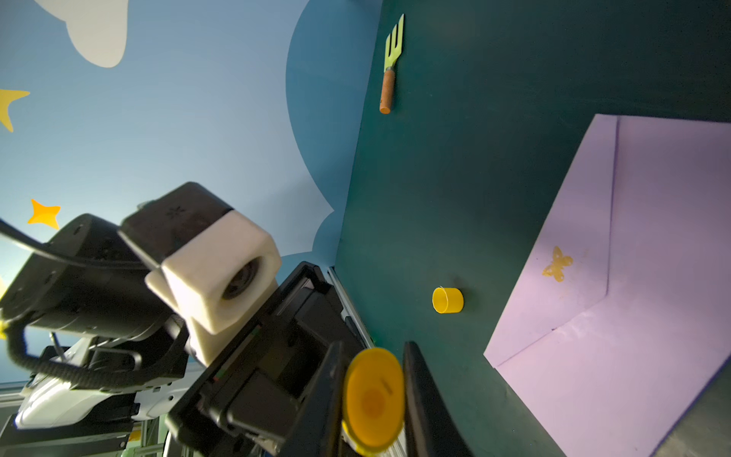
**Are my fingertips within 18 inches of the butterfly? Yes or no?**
Yes

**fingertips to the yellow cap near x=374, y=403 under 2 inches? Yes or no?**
Yes

